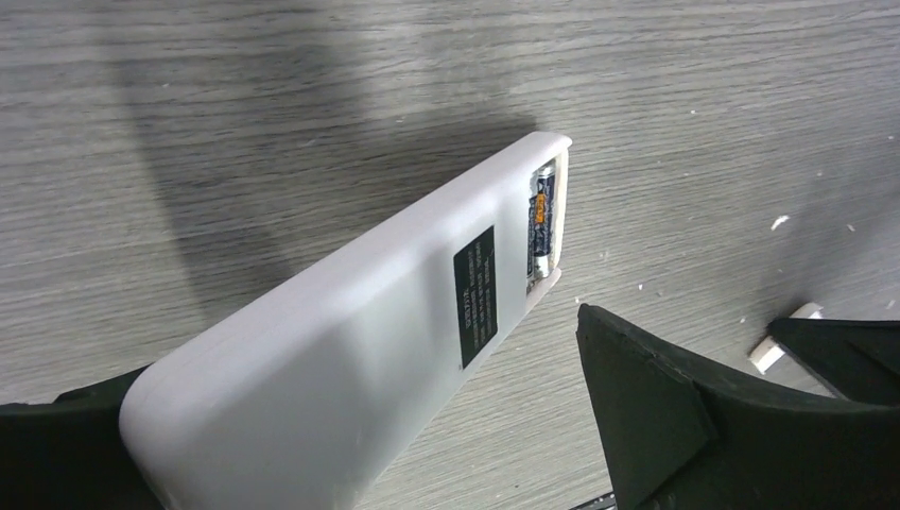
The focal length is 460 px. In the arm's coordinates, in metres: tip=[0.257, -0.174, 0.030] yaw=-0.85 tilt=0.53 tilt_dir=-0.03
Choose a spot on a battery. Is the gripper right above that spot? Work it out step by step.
Battery: at (544, 175)
Going straight down, the gripper lands at: (440, 312)
Gap right in the image ~ 0.030 m
Gap up in the image ~ 0.044 m
Image right, in the arm's axes = (cos(yaw), sin(yaw)) = (cos(-0.85), sin(-0.85)) = (0.660, -0.751)
Image up, in the arm's axes = (-sin(yaw), cos(yaw)) = (0.751, 0.660)
Move = gap right * image right + gap up * image up = 0.030 * (0.660, -0.751) + 0.044 * (0.751, 0.660) = (0.053, 0.007) m
Goal = tip + move = (0.257, -0.174) + (0.053, 0.007) = (0.310, -0.167) m
Length of the move = sqrt(0.053**2 + 0.007**2) = 0.053 m
Lined up (within 0.02 m)? 0.053 >= 0.02, so no
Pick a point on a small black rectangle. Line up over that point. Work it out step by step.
Small black rectangle: at (473, 260)
Going straight down, the gripper lands at: (440, 312)
Gap right in the image ~ -0.001 m
Gap up in the image ~ 0.033 m
Image right, in the arm's axes = (cos(yaw), sin(yaw)) = (cos(-0.85), sin(-0.85)) = (0.660, -0.751)
Image up, in the arm's axes = (-sin(yaw), cos(yaw)) = (0.751, 0.660)
Move = gap right * image right + gap up * image up = -0.001 * (0.660, -0.751) + 0.033 * (0.751, 0.660) = (0.024, 0.023) m
Goal = tip + move = (0.257, -0.174) + (0.024, 0.023) = (0.281, -0.151) m
Length of the move = sqrt(0.024**2 + 0.023**2) = 0.033 m
Already lined up (within 0.02 m)? 0.033 >= 0.02, so no
